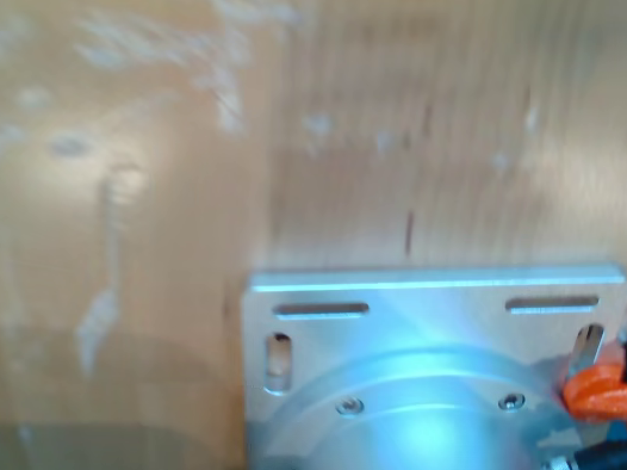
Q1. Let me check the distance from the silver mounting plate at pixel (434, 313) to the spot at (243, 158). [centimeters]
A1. approximately 8.1 centimeters

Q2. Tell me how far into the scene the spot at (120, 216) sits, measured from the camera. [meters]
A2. approximately 0.218 meters

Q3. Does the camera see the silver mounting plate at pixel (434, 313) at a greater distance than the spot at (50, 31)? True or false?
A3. true

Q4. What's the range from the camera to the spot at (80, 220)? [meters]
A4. approximately 0.217 meters

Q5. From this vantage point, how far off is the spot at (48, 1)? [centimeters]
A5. approximately 18.1 centimeters

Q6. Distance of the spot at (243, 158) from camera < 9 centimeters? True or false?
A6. false

